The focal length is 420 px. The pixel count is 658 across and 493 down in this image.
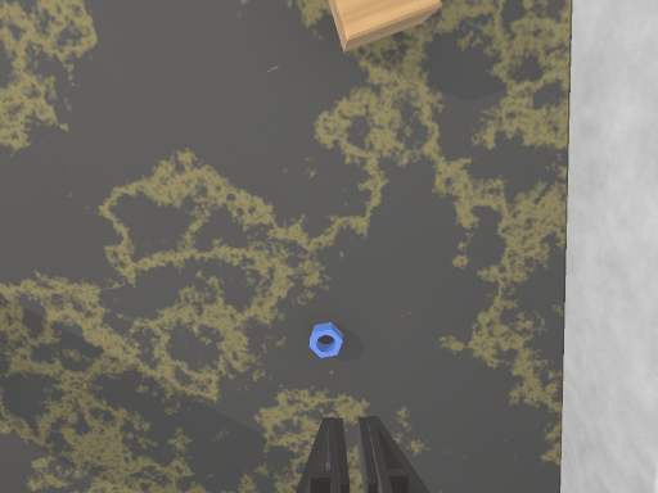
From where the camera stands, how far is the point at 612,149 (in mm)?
359

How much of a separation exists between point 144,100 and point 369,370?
18.4cm

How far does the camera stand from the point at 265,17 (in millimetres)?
188

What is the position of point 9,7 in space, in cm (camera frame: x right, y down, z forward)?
(-14.0, -10.5, 18.6)

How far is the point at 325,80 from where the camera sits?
19.6cm

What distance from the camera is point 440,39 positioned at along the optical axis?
0.19m

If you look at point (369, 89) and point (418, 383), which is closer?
point (369, 89)

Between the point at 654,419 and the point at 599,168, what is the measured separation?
218mm

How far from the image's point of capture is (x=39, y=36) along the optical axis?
0.19m

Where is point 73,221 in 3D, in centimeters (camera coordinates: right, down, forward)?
(-13.0, -1.3, 21.6)

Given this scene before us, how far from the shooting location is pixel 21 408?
25.2 centimetres

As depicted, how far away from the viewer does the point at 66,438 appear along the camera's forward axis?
0.848 ft

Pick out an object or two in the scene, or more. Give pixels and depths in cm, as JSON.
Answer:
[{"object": "nut", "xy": [321, 347], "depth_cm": 23.5}]

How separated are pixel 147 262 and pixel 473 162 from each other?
0.573ft

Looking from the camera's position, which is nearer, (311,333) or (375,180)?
(375,180)

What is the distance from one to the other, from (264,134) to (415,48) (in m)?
0.08

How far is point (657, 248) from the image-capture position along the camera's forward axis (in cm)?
32.4

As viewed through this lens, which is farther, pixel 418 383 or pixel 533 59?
pixel 418 383
